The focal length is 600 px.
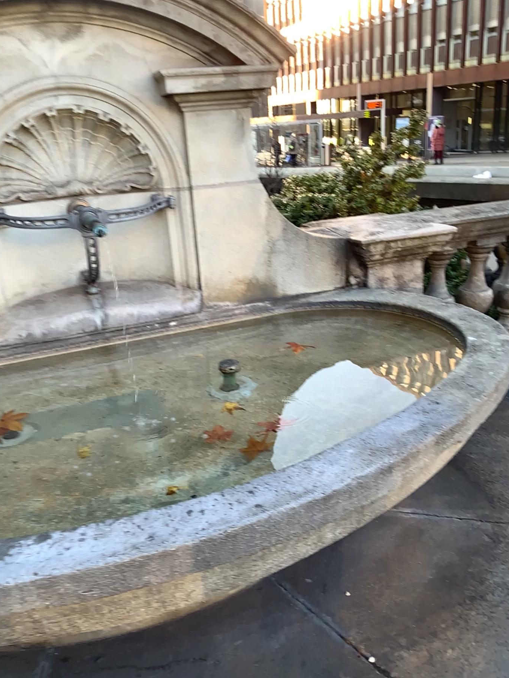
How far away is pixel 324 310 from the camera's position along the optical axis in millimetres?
2871

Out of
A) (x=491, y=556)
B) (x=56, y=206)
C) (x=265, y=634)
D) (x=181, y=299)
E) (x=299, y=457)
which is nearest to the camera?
(x=299, y=457)

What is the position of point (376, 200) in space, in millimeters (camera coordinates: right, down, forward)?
(818, -933, 4036)

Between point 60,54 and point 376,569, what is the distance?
7.35ft

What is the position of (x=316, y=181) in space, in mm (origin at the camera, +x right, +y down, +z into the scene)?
(468, -1193, 4508)

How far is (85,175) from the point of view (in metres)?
2.48

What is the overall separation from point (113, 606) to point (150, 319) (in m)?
1.45

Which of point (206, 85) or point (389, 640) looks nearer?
point (389, 640)

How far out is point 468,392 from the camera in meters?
1.81

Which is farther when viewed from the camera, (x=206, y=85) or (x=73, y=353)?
(x=73, y=353)

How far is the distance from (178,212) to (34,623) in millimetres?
1732

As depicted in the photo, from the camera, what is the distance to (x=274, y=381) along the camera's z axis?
2.44 meters

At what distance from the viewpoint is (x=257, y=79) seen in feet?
7.71

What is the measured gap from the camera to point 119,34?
225 centimetres

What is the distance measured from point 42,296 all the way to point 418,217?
1952mm

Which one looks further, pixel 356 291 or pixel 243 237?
pixel 356 291

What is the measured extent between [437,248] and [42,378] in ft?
6.55

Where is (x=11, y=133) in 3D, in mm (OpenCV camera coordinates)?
(-921, -782, 2251)

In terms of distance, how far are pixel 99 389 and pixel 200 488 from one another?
1218 millimetres

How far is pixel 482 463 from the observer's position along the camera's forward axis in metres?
2.83

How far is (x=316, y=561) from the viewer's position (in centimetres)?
225

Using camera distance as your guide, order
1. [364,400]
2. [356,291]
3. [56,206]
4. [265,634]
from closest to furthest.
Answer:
[364,400], [265,634], [56,206], [356,291]

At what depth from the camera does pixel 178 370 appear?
104 inches
